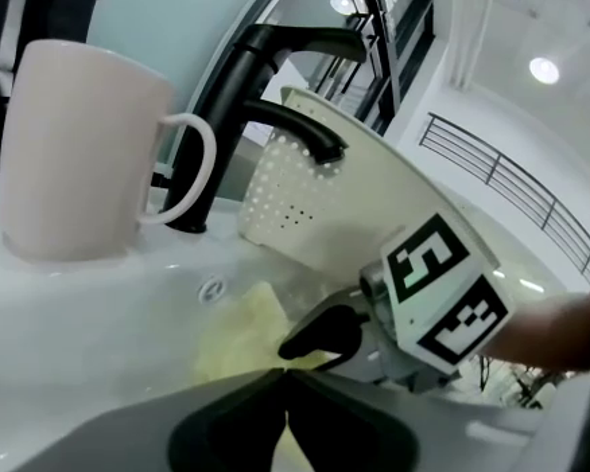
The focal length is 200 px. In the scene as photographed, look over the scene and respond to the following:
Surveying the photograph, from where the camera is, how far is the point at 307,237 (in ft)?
0.655

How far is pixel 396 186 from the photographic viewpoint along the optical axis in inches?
7.13

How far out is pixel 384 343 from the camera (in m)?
0.131

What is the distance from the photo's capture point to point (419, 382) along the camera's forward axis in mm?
110

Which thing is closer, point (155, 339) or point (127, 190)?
point (127, 190)

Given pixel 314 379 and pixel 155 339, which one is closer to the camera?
pixel 314 379

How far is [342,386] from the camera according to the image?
70mm

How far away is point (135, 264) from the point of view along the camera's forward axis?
95 mm

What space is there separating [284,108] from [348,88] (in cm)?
183.7

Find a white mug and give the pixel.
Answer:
(73, 147)

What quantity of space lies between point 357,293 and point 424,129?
409.5cm

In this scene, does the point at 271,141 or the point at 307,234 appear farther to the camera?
the point at 307,234

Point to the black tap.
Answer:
[263, 71]

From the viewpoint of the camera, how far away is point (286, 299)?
0.755ft

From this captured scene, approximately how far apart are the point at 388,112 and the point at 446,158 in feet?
4.727

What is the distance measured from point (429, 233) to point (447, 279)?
1.62 inches

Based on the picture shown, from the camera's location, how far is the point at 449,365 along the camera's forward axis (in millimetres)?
98

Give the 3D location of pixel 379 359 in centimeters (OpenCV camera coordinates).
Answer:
(6.4, 8.8, 12.6)

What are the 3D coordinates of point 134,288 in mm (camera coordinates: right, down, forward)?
(-90, 27, 91)
